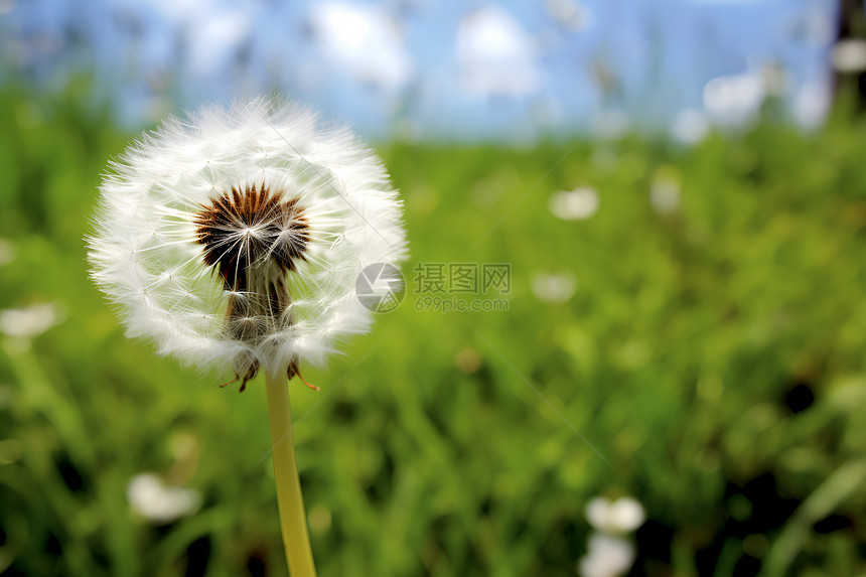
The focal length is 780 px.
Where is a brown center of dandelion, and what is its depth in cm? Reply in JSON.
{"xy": [254, 262], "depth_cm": 9.6}
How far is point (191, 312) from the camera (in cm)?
11.5
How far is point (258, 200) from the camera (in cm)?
10.6
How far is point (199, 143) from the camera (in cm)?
11.3
